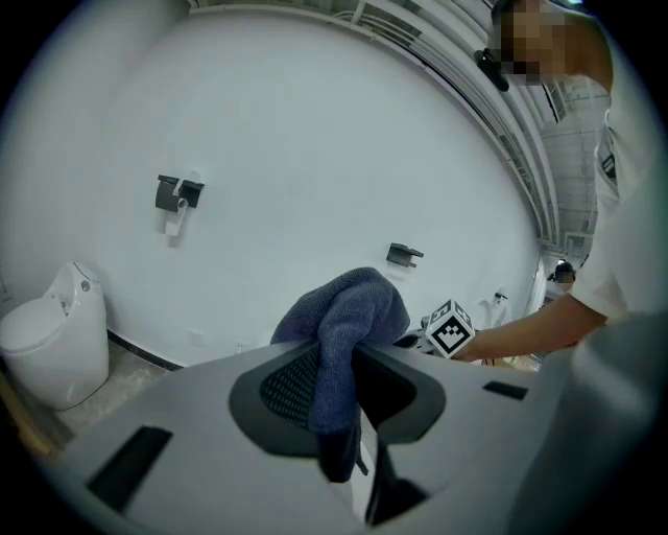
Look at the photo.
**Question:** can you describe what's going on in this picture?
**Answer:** it's a wide fisheye view of a white-walled room set up like a bathroom, with a toilet on the left and black holders on the wall. a gripper in the foreground is holding a dark blue cloth. a person in a white top stands on the right, and there's a black and white marker cube near their hand.

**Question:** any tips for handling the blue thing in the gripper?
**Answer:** it's soft and floppy, so keep a firm pinch on it and move smoothly so it doesn't snag or slip out.

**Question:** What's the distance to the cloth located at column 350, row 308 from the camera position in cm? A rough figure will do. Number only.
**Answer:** 10

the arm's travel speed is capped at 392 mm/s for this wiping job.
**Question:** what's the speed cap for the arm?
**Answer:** 392 mm/s

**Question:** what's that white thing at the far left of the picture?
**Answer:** a toilet

